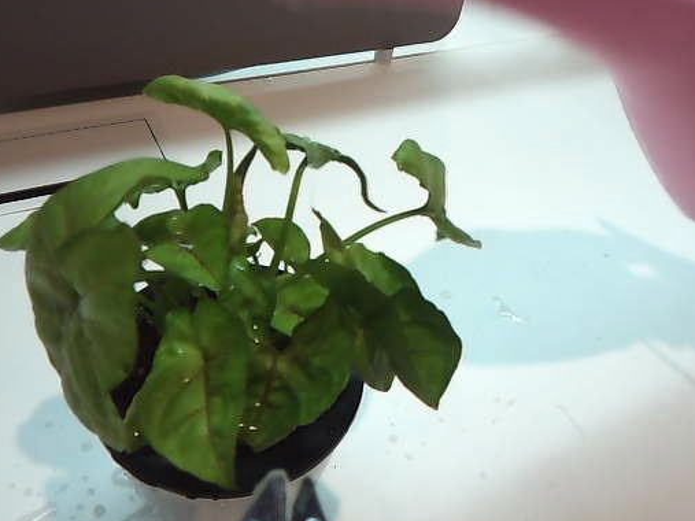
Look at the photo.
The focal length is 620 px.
depth at the plant @ (247, 318):
0.23 m
the surface at (675, 307) vs the surface at (82, 324) closest:
The surface at (82, 324)
the surface at (601, 501) depth estimate:
0.42 m
camera range to the surface at (88, 402):
0.17 m
straight-line distance the plant @ (247, 318) to the surface at (675, 307):
0.46 m
the surface at (459, 110) depth (from camera):
0.75 m
the surface at (420, 296) observed depth:
0.24 m
